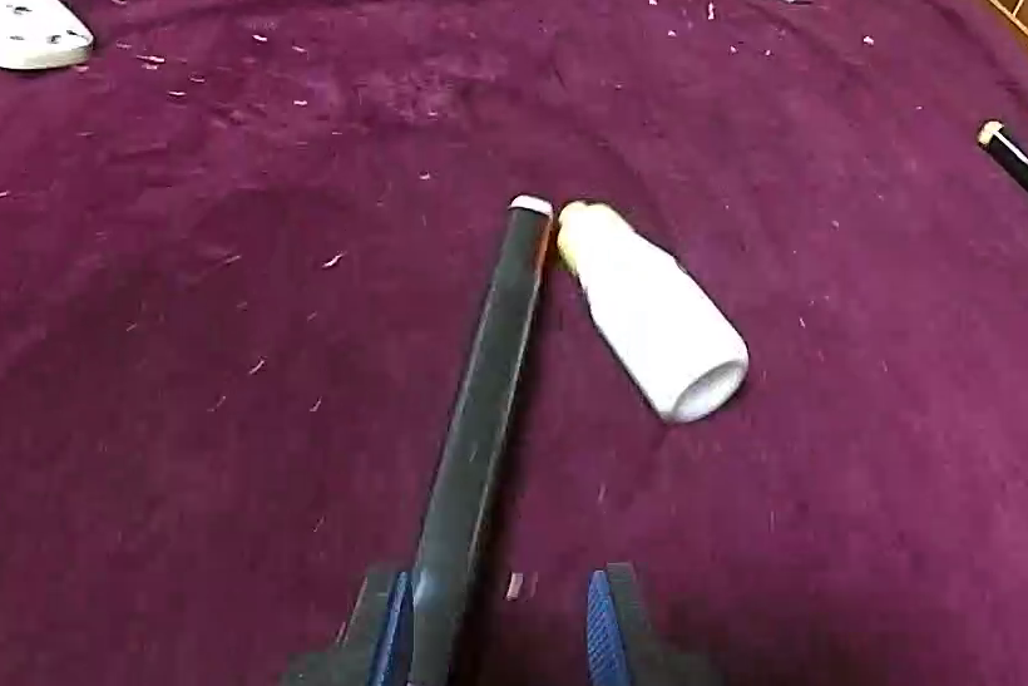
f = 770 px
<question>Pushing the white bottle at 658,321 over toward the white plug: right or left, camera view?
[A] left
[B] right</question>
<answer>A</answer>
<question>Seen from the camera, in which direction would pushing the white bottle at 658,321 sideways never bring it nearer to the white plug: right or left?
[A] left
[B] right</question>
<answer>B</answer>
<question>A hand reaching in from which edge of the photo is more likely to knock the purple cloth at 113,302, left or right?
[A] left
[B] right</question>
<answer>A</answer>
